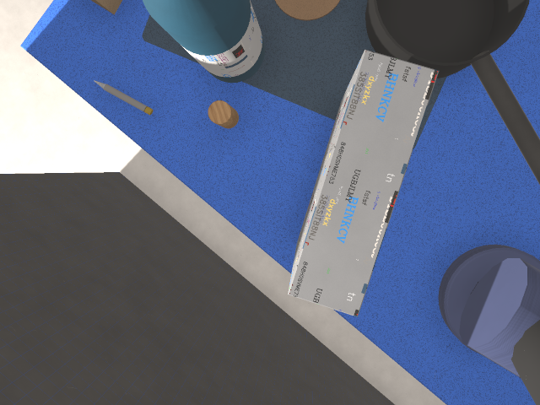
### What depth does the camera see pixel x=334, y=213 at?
About 0.373 metres from the camera.

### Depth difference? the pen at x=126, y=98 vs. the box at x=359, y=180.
by 0.279 metres

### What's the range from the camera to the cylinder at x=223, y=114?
Somewhere near 0.583 metres.

